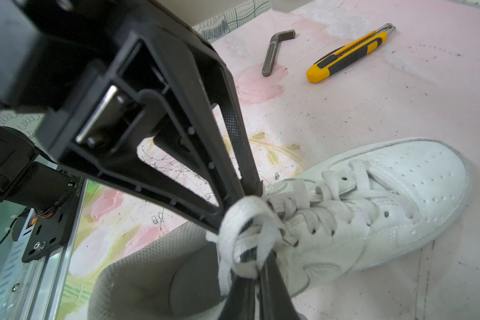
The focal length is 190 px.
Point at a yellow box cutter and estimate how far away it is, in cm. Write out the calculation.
Position in the image: (344, 55)
Edges: (307, 77), (394, 26)
Apparent size = √((394 - 307)² + (77 - 26)²) = 101 px
Physical size ≈ 15.9 cm
Distance from the camera = focal length × physical size / apparent size = 190 × 15.9 / 101 = 29.9 cm
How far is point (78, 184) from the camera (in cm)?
34.7
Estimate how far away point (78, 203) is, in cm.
33.1
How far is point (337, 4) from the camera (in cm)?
41.3
